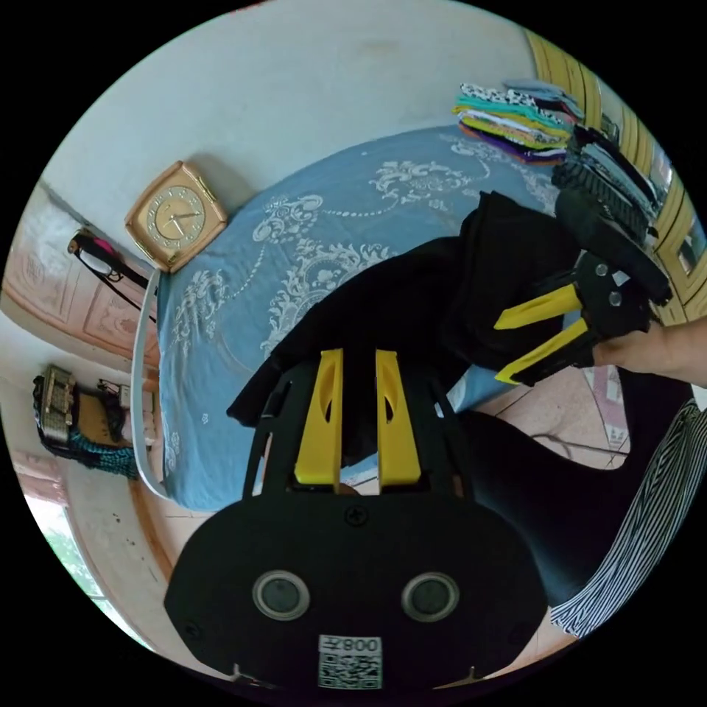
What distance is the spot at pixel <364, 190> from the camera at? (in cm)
Estimated at 46.5 centimetres.
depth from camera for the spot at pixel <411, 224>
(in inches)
15.4 inches or so.
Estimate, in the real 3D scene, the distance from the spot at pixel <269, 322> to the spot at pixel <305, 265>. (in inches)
Best guess: 5.9 inches.
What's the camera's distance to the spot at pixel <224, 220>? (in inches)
That's 23.0 inches.
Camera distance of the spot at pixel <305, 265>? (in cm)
It's roughly 43.0 centimetres from the lens.
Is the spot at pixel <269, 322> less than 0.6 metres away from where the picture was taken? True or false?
True
